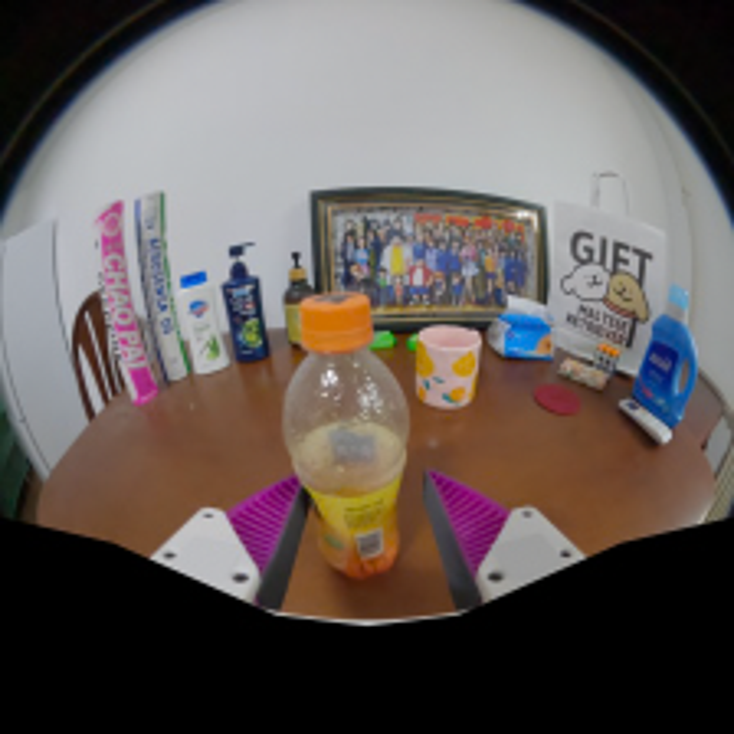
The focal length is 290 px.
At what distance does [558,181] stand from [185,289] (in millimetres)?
1035

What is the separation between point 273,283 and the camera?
706 mm

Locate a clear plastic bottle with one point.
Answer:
(348, 444)

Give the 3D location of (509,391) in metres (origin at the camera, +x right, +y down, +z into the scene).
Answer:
(0.233, 0.043, 0.433)

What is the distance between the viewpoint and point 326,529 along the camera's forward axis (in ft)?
0.504

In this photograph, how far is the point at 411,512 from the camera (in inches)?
9.80

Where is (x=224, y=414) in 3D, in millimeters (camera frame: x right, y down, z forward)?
(-227, 77, 405)

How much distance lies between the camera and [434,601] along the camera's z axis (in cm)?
16.0

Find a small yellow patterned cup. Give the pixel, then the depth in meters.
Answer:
(450, 365), 0.368 meters

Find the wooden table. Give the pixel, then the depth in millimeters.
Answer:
[181,444], 336 millimeters

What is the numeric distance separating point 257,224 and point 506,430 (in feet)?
2.348

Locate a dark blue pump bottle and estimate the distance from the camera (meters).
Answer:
[247, 309], 0.520 meters

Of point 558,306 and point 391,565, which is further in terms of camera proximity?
point 558,306

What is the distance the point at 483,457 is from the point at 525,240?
2.012ft

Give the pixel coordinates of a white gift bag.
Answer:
(611,289)

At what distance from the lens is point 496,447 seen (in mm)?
322

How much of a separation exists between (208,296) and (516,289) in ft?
2.376

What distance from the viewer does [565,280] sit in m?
0.520

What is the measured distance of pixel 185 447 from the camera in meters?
0.330

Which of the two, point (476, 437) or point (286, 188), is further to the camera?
point (286, 188)

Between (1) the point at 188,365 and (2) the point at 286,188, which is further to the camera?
(2) the point at 286,188

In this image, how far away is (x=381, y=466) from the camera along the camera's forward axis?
4.88 inches
